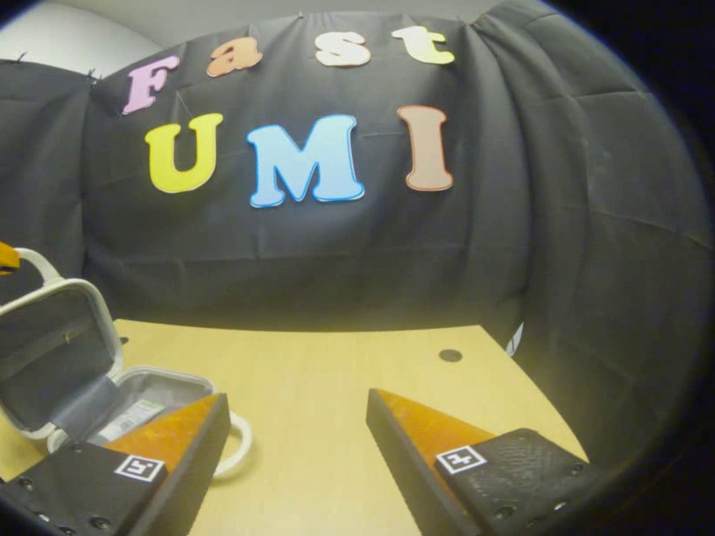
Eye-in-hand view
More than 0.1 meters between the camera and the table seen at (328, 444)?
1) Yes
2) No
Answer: 1) Yes
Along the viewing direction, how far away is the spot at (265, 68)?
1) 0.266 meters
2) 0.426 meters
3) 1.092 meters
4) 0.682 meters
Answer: 4) 0.682 meters
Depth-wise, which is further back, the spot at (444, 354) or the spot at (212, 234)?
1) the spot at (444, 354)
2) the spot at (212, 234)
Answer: 2) the spot at (212, 234)
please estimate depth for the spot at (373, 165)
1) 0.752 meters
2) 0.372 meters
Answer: 1) 0.752 meters
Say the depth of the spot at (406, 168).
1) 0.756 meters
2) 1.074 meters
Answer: 1) 0.756 meters
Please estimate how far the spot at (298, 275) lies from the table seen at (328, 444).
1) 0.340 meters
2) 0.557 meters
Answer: 2) 0.557 meters
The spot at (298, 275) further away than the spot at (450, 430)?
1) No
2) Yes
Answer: 2) Yes
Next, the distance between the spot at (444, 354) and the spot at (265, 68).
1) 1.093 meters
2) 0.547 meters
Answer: 1) 1.093 meters
